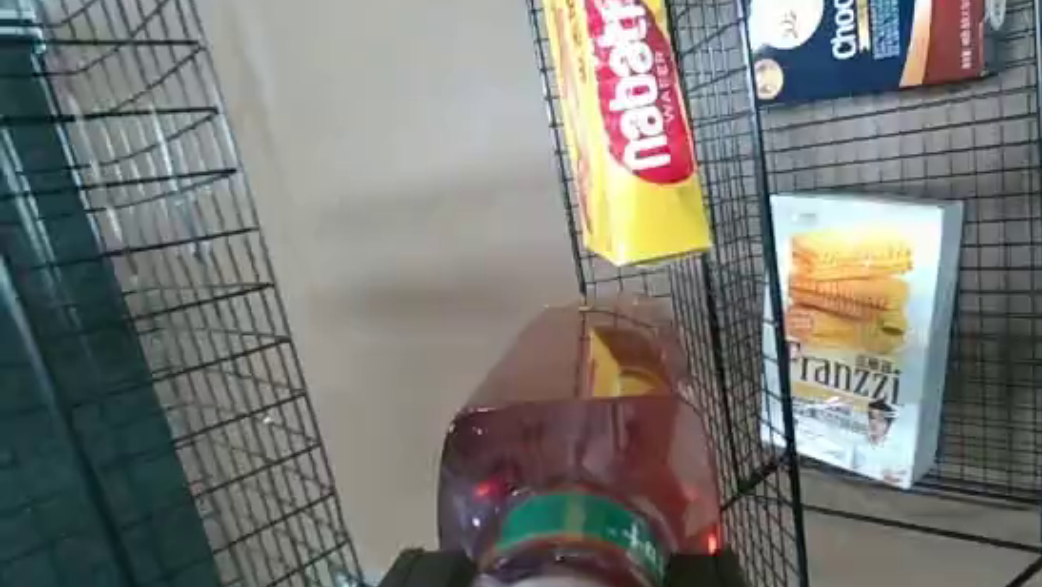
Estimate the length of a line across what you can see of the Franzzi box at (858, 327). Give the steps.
Actual size ≈ 15.8 cm
Endpoints: (849, 470), (868, 198)
Size in pixels = √((868 - 849)² + (470 - 198)²) = 273 px
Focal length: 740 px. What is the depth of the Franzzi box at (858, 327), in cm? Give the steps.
Distance = focal length · actual size / size in pixels = 740 · 15.8 / 273 = 42.8 cm
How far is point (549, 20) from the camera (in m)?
0.317
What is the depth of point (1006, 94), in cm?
37.0
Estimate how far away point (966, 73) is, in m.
0.326
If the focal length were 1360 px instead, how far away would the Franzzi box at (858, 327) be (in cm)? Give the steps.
Distance = focal length · actual size / size in pixels = 1360 · 15.8 / 273 = 78.7 cm
